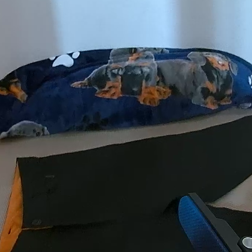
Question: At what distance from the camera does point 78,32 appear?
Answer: From the viewpoint of this photo, point 78,32 is 62 cm away.

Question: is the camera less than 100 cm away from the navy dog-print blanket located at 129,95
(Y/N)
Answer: Y

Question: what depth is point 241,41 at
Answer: Point 241,41 is at a depth of 69 cm.

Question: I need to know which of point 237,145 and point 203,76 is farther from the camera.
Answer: Of point 237,145 and point 203,76, the one sitting further away is point 203,76.

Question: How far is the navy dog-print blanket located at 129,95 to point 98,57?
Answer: The estimated distance from point 98,57 to the navy dog-print blanket located at 129,95 is 17 cm.

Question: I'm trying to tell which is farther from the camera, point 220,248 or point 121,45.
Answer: In terms of distance to the camera, between point 220,248 and point 121,45 the larger belongs to point 121,45.

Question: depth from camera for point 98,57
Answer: Relative to the camera, point 98,57 sits at a depth of 63 cm.

